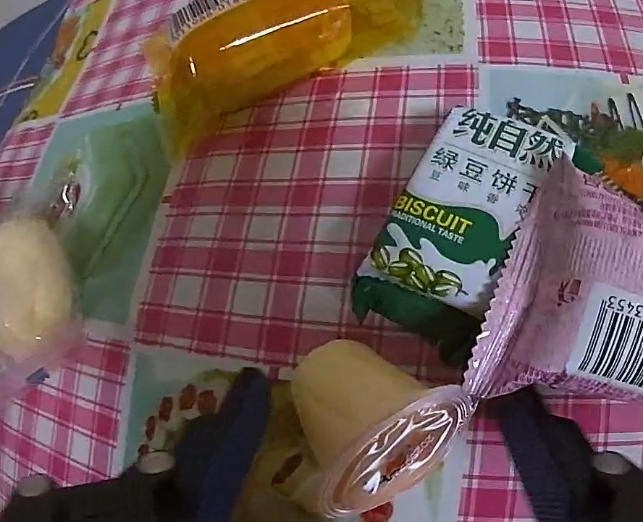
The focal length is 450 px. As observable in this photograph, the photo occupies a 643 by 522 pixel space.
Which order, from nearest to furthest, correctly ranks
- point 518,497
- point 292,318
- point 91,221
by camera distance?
point 518,497 → point 292,318 → point 91,221

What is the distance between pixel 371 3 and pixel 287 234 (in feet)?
0.342

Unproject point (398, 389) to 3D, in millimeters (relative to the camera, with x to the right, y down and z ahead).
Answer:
(17, 29, 97)

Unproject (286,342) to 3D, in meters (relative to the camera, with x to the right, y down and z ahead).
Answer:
(-0.012, 0.027, 0.144)

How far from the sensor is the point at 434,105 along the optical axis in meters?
0.159

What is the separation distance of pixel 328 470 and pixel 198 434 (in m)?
0.029

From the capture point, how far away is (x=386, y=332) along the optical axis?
0.135m

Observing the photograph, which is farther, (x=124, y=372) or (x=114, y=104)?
(x=114, y=104)

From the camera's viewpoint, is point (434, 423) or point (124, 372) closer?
point (434, 423)

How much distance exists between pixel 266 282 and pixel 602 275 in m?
0.107

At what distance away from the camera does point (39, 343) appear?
0.490 ft

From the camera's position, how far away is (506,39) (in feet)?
0.523

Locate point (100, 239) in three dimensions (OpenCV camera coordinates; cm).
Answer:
(-10.3, -1.0, 18.8)

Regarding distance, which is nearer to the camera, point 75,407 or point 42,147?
point 75,407

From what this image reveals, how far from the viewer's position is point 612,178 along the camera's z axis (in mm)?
128

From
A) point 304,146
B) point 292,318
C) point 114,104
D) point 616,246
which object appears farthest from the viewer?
point 114,104

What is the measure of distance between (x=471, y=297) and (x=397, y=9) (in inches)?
5.77

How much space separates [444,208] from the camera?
0.116m

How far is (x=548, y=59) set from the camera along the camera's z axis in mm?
151

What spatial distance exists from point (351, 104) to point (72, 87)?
206 mm

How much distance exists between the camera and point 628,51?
5.54 inches

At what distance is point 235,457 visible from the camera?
90mm

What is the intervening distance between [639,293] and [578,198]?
0.091 feet
